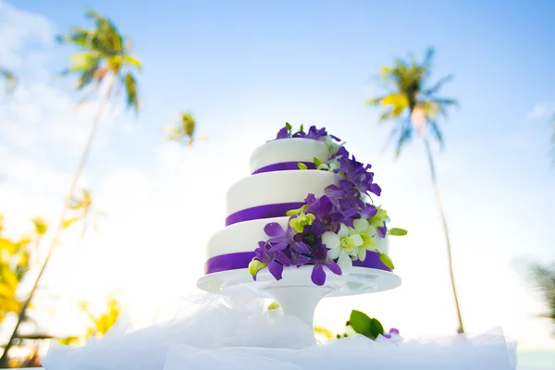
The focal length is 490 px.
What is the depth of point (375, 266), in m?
0.756
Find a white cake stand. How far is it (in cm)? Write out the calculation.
Pixel: (299, 286)
Edges: (199, 286), (399, 284)
Span in the image = sqrt((399 - 199)^2 + (286 - 284)^2) = 200 px
True span: about 31.9 cm
Distance from the camera = focal length * true span / span in the image = 490 * 31.9 / 200 = 78.2 cm
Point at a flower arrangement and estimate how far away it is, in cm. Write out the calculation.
Pixel: (328, 219)
Edges: (280, 278), (358, 162)
Span in the image = sqrt((358 - 280)^2 + (278 - 162)^2) = 140 px
True span: about 20.0 cm
Distance from the camera = focal length * true span / span in the image = 490 * 20.0 / 140 = 70.0 cm
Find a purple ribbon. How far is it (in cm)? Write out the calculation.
Pixel: (247, 258)
Edges: (206, 262), (386, 265)
Span in the image = sqrt((386 - 206)^2 + (265 - 262)^2) = 180 px
True span: about 27.7 cm
Distance from the camera = focal length * true span / span in the image = 490 * 27.7 / 180 = 75.4 cm
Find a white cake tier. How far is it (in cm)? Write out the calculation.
Pixel: (252, 237)
Edges: (208, 240), (386, 237)
Span in the image = sqrt((386 - 208)^2 + (240 - 237)^2) = 178 px
True span: about 27.7 cm
Distance from the camera = focal length * true span / span in the image = 490 * 27.7 / 178 = 76.3 cm
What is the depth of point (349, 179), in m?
0.785
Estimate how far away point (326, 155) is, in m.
0.888
